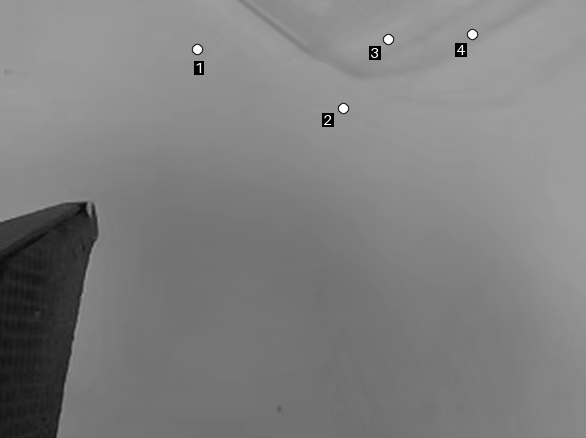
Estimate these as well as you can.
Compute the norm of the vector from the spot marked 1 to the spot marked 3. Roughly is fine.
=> 7 cm
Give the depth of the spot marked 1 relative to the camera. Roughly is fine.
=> 27 cm
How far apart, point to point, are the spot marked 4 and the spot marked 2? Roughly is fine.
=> 7 cm
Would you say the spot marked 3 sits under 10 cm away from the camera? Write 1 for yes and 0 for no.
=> 0
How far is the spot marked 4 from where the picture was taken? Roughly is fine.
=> 29 cm
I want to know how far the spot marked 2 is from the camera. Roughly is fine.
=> 26 cm
